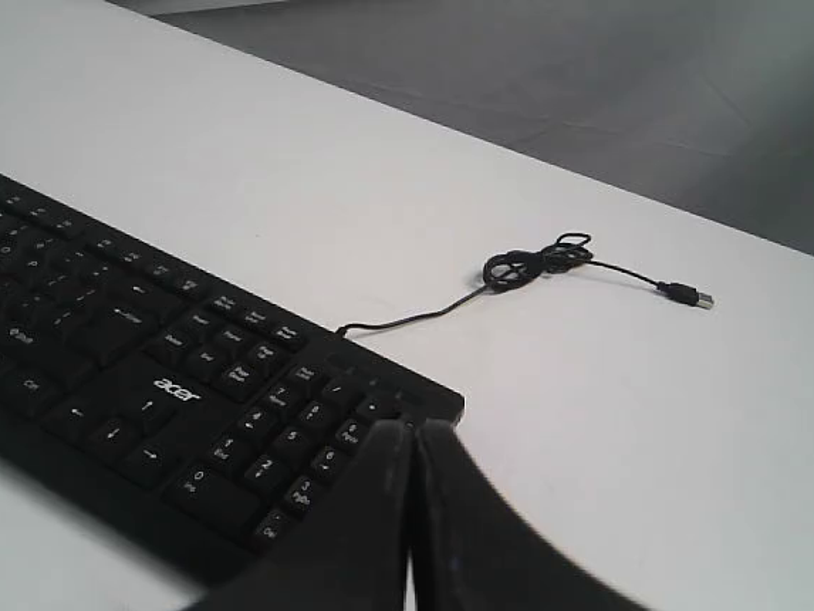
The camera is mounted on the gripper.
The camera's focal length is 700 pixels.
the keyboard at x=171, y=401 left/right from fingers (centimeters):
10.1 left
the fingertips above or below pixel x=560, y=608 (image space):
above
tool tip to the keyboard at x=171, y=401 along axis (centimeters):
17.4
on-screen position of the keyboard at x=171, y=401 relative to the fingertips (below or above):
above
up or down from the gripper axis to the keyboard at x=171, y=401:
down
